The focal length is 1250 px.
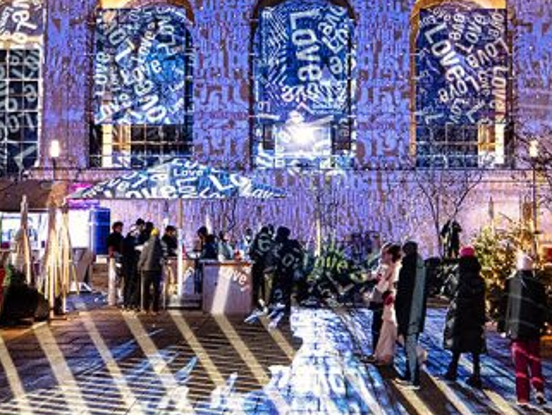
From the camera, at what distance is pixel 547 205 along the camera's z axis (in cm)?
2673

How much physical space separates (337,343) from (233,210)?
10.5 meters

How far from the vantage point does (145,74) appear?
29.6 m

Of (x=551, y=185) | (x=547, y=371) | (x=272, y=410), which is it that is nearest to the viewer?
(x=272, y=410)

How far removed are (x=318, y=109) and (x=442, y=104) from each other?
9.63 feet

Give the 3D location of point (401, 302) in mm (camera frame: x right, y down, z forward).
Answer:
(1256, 939, 12603)

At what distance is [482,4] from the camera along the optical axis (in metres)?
30.1

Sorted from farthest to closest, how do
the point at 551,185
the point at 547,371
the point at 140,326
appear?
1. the point at 551,185
2. the point at 140,326
3. the point at 547,371

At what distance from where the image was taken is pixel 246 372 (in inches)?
536

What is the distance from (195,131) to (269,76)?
97.4 inches

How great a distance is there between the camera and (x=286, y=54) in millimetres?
29602

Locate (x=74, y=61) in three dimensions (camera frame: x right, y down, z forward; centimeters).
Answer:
(-454, -330, 2837)

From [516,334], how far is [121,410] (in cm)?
359

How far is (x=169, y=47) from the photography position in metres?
29.9

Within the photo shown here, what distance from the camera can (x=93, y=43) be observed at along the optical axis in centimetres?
2888

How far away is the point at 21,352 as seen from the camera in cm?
1562

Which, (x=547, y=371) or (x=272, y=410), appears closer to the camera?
(x=272, y=410)

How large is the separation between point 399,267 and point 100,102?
17.7 meters

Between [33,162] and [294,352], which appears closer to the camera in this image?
[294,352]

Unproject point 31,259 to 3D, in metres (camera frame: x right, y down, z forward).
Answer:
(-4.09, 0.85, 21.46)

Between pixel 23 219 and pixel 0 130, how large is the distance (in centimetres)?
1025

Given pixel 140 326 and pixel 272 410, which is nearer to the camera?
pixel 272 410

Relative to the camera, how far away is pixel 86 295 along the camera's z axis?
2469 centimetres
